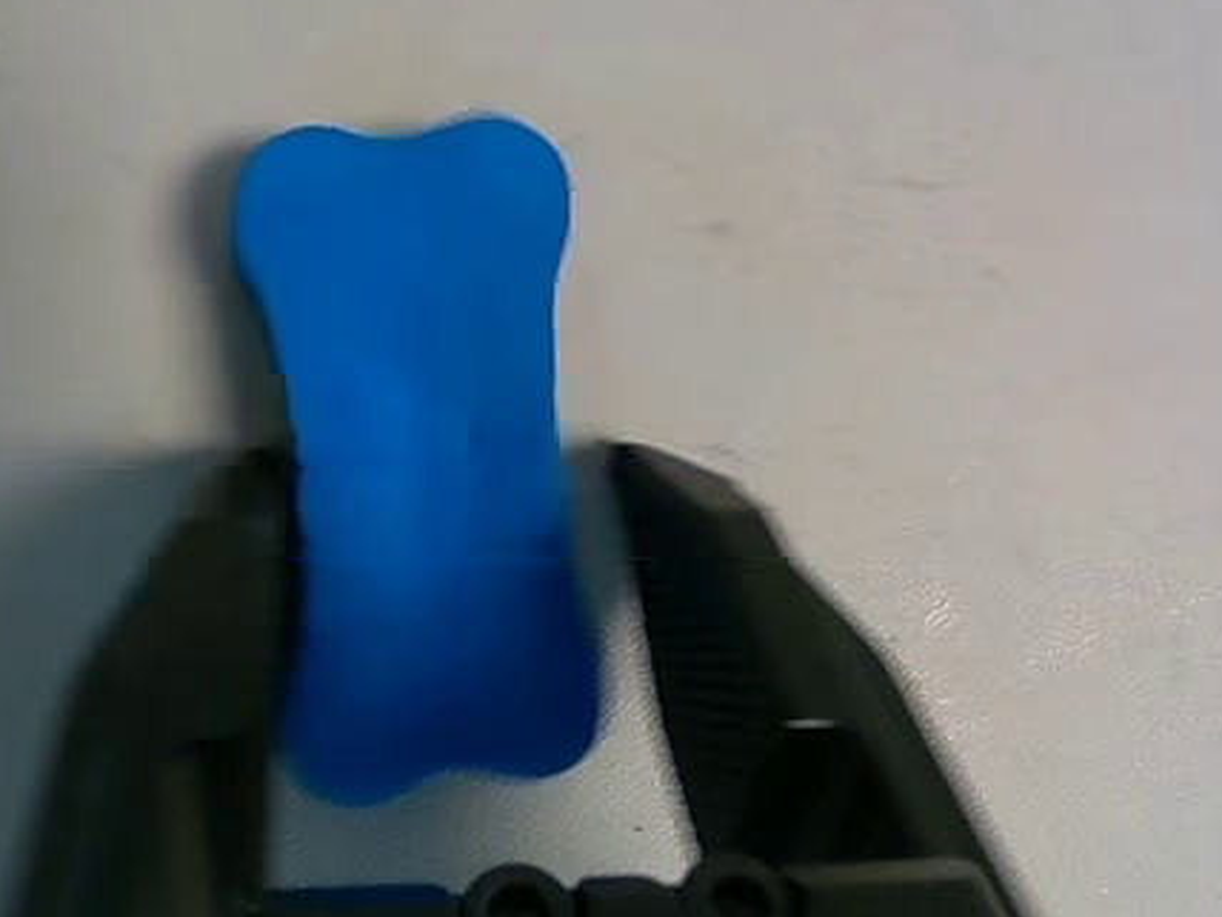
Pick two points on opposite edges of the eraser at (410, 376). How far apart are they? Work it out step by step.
Actual size ≈ 7.3 cm
Edge pixels: (396, 136), (434, 775)
Apparent size = √((434 − 396)² + (775 − 136)²) = 640 px
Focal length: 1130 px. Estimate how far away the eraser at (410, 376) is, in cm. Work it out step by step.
Distance = focal length × actual size / apparent size = 1130 × 7.3 / 640 = 12.9 cm
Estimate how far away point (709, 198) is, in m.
0.156
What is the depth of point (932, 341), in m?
0.158
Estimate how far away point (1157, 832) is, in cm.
15.8
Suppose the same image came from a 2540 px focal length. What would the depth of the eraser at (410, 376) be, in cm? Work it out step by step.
Distance = focal length × actual size / apparent size = 2540 × 7.3 / 640 = 29.0 cm
